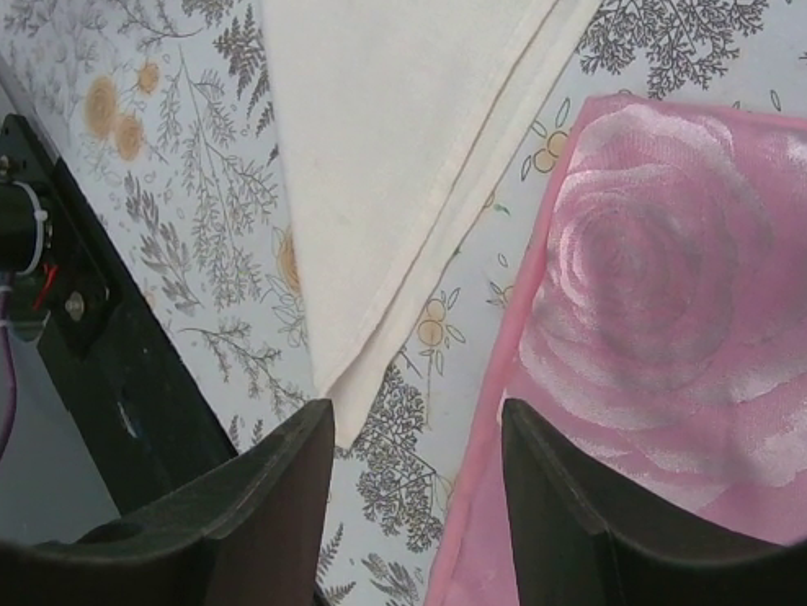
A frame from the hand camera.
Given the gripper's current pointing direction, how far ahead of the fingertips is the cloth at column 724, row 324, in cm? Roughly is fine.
about 5 cm
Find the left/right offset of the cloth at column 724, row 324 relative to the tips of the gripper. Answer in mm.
95 mm to the right
